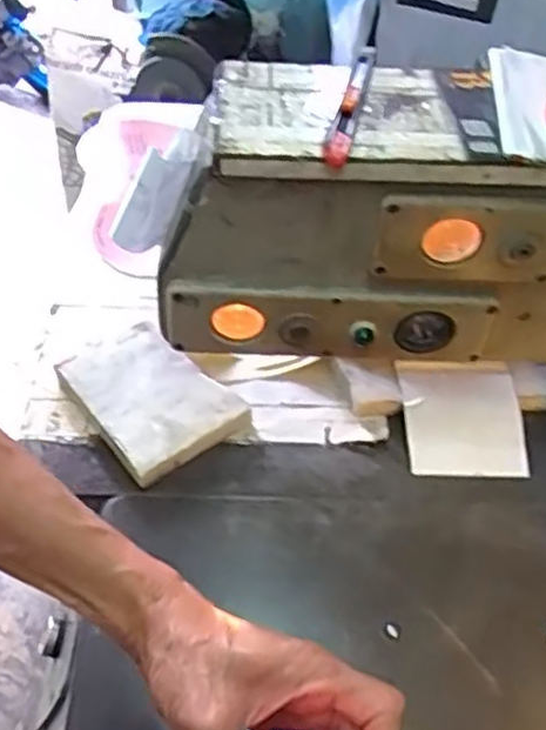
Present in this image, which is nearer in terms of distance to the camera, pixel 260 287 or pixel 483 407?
pixel 260 287

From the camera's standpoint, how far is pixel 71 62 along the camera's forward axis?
1.61 m

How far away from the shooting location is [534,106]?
529 mm

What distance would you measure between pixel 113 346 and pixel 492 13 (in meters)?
0.73

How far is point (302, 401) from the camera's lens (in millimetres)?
709

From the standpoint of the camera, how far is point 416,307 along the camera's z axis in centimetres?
55.3

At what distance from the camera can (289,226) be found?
0.51 m

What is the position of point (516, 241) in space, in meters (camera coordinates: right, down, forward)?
(0.157, -0.080, 0.503)

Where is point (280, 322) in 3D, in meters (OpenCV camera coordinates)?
(0.005, -0.031, 0.566)

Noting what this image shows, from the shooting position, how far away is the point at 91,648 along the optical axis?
564 mm

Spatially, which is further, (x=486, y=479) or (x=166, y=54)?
(x=166, y=54)

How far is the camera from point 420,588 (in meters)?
0.59

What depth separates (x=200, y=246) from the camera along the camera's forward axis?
526 millimetres

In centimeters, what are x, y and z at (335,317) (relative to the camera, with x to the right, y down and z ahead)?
(4.5, -3.4, 55.8)

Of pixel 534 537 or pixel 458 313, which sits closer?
pixel 458 313

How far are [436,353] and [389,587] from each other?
0.586 feet

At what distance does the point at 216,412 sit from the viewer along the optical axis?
67.2 cm

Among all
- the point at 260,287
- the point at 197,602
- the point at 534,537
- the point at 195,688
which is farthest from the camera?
the point at 534,537

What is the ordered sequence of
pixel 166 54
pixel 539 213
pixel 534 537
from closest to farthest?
pixel 539 213
pixel 534 537
pixel 166 54

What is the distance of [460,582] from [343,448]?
0.476 ft

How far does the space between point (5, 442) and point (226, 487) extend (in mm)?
245

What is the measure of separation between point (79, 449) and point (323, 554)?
8.64 inches

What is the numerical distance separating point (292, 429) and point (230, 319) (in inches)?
6.31
